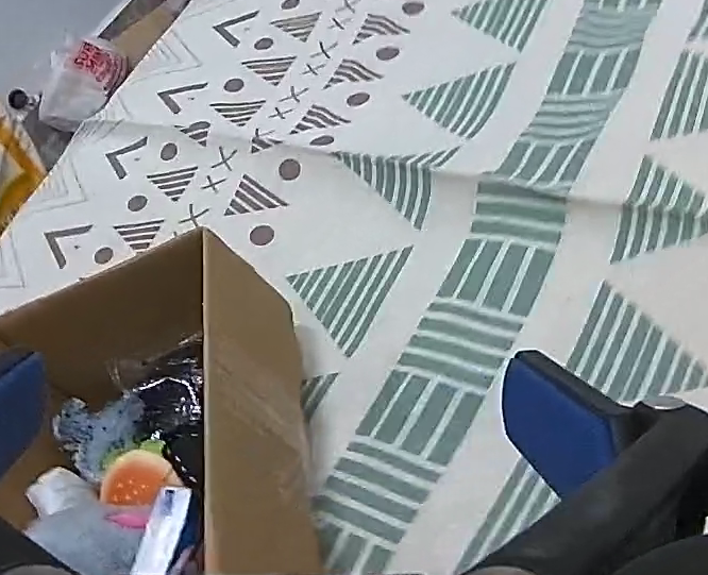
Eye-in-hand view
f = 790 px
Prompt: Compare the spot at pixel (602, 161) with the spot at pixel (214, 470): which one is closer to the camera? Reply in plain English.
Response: Of the spot at pixel (602, 161) and the spot at pixel (214, 470), nearest the camera position is the spot at pixel (214, 470).

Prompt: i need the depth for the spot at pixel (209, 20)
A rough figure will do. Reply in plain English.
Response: Along the camera's viewing axis, the spot at pixel (209, 20) is 0.66 m out.

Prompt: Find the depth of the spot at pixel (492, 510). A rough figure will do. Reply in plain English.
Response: From the look of it, the spot at pixel (492, 510) is 0.32 m from the camera.

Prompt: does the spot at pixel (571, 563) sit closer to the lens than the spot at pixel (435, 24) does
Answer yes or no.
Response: yes

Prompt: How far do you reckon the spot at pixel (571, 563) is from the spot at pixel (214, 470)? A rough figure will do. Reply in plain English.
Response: As the crow flies, the spot at pixel (571, 563) to the spot at pixel (214, 470) is 0.23 m.

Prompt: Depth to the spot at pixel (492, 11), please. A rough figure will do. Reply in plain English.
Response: The camera's distance to the spot at pixel (492, 11) comes out to 0.52 m.

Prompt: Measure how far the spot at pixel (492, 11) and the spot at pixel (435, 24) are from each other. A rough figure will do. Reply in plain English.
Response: A straight line from the spot at pixel (492, 11) to the spot at pixel (435, 24) would be 0.04 m long.

